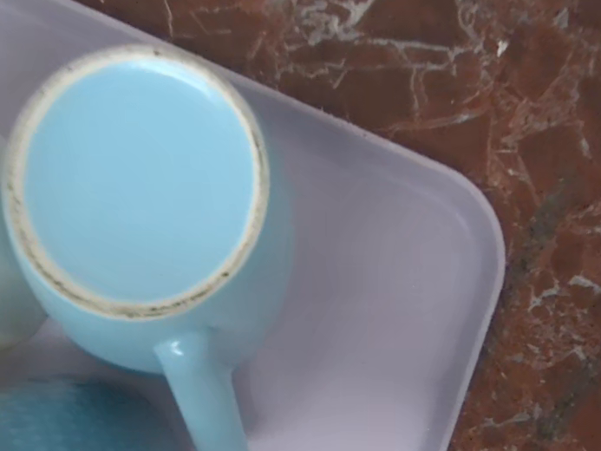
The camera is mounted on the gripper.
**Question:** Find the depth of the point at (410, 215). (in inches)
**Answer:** 9.6 in

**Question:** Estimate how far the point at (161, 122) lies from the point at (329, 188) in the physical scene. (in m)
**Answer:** 0.118 m

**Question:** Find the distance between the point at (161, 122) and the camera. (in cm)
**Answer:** 13.3 cm

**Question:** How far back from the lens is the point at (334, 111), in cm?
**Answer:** 25.5 cm

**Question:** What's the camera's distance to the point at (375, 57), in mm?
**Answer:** 263 mm

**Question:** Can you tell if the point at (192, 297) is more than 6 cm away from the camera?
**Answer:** yep

